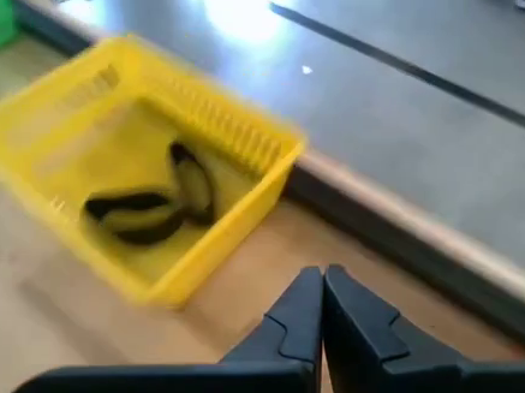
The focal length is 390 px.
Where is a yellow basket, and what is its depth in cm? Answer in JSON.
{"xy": [71, 141], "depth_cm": 25.1}
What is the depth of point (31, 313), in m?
0.210
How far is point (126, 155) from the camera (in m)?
0.264
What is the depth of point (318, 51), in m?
1.187
